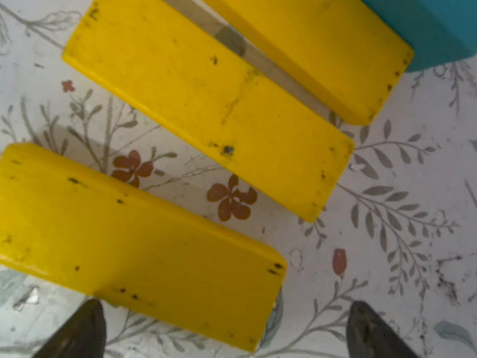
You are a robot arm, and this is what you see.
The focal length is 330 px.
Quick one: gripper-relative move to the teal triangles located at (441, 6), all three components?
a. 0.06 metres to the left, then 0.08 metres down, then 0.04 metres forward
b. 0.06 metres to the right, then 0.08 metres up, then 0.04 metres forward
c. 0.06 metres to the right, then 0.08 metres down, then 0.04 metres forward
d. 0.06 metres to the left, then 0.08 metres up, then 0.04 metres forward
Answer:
b. 0.06 metres to the right, then 0.08 metres up, then 0.04 metres forward
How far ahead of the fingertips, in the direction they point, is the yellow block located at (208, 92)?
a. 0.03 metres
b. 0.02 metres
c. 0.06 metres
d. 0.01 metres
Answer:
a. 0.03 metres
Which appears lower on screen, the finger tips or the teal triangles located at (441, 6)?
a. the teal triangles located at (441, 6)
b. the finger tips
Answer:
b. the finger tips
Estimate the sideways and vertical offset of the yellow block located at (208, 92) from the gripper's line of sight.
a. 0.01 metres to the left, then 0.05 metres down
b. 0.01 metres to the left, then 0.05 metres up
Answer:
b. 0.01 metres to the left, then 0.05 metres up
